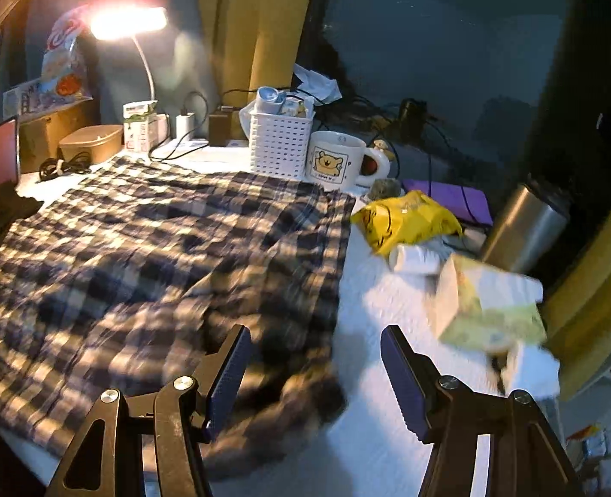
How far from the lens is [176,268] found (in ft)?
0.838

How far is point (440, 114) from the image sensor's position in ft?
1.478

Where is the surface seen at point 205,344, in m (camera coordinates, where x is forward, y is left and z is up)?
(0.183, 0.078, -0.072)

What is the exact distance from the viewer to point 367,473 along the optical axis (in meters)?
0.146

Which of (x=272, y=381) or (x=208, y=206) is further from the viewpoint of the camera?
(x=208, y=206)

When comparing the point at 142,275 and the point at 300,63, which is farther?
the point at 300,63

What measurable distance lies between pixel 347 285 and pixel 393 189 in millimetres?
214

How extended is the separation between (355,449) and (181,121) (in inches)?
22.41

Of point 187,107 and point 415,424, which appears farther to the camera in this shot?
point 187,107

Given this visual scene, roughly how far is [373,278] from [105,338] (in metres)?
0.297

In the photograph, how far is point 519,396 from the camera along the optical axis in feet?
0.169

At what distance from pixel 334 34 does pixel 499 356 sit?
1.864 ft

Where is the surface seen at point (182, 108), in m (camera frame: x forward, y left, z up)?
(0.425, 0.242, 0.276)

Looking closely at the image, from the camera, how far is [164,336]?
185 millimetres

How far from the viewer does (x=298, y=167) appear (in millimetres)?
417

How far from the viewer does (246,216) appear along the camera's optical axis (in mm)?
346

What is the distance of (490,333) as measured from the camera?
0.210 metres

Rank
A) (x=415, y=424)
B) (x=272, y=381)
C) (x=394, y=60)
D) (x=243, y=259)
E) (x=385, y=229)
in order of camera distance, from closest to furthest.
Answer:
(x=415, y=424) < (x=272, y=381) < (x=243, y=259) < (x=385, y=229) < (x=394, y=60)

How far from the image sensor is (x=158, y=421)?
0.164ft

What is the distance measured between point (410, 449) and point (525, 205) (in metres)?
0.280

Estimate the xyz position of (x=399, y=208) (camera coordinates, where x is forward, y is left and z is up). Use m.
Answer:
(0.329, -0.122, 0.052)

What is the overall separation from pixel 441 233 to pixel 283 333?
261 millimetres

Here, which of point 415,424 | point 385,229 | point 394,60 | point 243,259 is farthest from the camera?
point 394,60
